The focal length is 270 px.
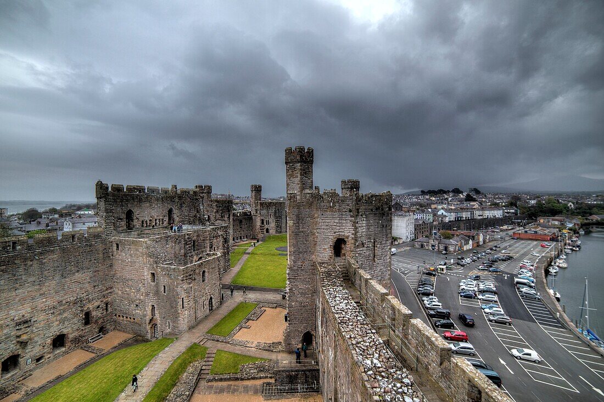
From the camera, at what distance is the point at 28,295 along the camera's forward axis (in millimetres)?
15438

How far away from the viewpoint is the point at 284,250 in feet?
141

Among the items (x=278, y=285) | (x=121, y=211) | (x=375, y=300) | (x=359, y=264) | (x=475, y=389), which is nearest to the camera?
(x=475, y=389)

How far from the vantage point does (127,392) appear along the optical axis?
1297cm

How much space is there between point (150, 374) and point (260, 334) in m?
6.63

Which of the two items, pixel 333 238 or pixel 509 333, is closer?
pixel 333 238

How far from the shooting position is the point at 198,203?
31312 millimetres

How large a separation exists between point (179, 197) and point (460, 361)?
2846 centimetres

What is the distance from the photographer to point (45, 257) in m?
16.2

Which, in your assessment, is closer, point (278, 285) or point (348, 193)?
point (348, 193)

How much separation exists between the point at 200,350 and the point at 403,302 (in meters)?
21.2

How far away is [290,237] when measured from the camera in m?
13.3

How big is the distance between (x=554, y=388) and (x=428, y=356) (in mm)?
17867

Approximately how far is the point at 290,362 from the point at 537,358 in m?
18.2

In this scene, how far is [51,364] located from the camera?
16.4 metres

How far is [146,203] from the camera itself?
80.4ft

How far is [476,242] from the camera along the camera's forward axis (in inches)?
2621

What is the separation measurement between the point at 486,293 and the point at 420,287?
287 inches

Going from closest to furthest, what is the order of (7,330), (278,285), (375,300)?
(375,300) < (7,330) < (278,285)

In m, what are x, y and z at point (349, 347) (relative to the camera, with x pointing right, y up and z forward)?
(1.04, -3.20, 5.81)

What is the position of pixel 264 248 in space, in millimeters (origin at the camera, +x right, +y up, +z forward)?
(-6115, -7791, 43906)

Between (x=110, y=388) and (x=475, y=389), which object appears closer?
(x=475, y=389)

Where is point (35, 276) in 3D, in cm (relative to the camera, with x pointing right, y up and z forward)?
(-1576, -446, 1577)
